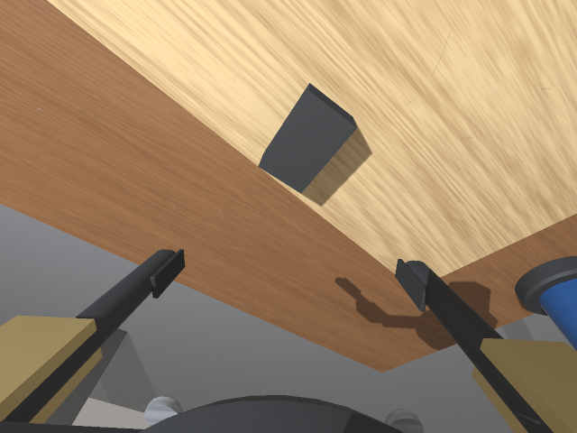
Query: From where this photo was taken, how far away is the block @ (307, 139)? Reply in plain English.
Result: Measured from the camera, the block @ (307, 139) is 20.3 centimeters away.
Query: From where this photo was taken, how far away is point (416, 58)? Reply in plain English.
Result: Measured from the camera, point (416, 58) is 18.8 centimeters away.
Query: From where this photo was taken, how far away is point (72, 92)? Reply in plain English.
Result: Measured from the camera, point (72, 92) is 22.5 centimeters away.
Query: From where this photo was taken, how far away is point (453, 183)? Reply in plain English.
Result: Measured from the camera, point (453, 183) is 24.6 centimeters away.
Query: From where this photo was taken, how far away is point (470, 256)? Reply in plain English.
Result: Measured from the camera, point (470, 256) is 30.0 centimeters away.
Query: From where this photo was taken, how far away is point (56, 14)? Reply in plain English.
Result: Measured from the camera, point (56, 14) is 19.2 centimeters away.
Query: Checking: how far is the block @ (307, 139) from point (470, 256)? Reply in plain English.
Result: Between the block @ (307, 139) and point (470, 256), the distance is 24.5 centimeters.
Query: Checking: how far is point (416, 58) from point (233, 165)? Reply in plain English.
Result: A straight line from point (416, 58) to point (233, 165) would be 17.7 centimeters long.
